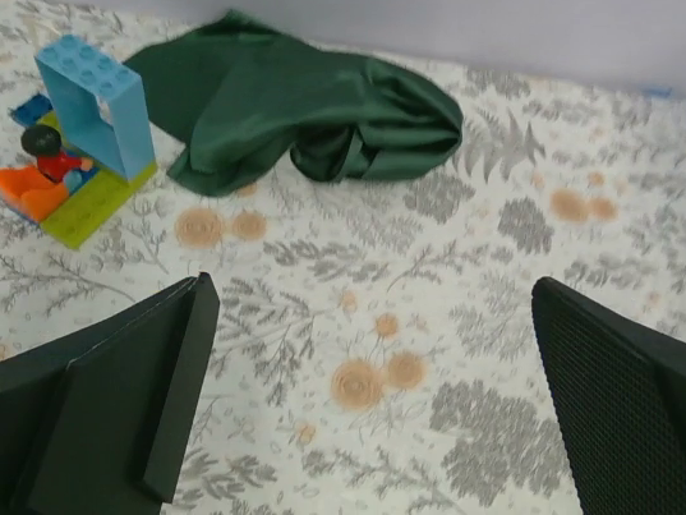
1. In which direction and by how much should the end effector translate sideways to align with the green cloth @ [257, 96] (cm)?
Left 10.3 cm
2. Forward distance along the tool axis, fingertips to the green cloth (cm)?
30.1 cm
